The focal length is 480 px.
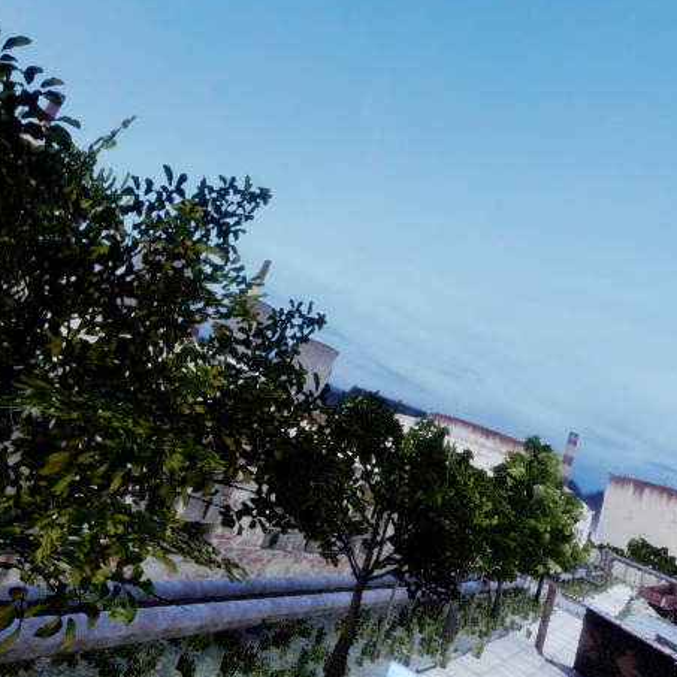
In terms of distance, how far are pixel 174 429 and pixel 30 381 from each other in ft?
3.20

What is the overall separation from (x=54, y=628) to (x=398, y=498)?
8.85 meters

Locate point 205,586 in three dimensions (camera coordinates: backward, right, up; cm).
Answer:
(-1255, -345, -624)

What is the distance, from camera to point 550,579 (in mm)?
57079

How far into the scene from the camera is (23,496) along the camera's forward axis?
11.4 ft

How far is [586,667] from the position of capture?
25.0 m

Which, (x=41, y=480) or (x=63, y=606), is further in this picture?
(x=63, y=606)

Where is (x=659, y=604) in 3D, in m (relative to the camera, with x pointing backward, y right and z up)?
(-69.68, 41.35, -34.16)

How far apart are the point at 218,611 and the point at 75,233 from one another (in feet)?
35.1

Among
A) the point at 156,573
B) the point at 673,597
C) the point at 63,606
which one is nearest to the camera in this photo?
the point at 63,606

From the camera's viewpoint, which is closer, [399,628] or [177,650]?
[177,650]

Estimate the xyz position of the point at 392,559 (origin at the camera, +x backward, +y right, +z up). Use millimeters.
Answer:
(-14238, 1416, -6124)

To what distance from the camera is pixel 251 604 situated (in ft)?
41.6

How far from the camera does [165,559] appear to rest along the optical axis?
4682 millimetres

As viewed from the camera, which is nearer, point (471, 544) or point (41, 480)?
point (41, 480)

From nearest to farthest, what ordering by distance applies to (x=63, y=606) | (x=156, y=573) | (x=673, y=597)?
(x=63, y=606) < (x=156, y=573) < (x=673, y=597)

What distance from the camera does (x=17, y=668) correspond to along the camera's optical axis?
8627 millimetres

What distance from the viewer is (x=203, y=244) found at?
166 inches

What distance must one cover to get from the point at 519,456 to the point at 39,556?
28897 mm

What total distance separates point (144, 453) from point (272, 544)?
1860cm

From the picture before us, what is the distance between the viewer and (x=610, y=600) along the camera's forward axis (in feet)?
220

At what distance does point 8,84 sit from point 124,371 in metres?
2.59

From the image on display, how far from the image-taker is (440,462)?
44.3 feet
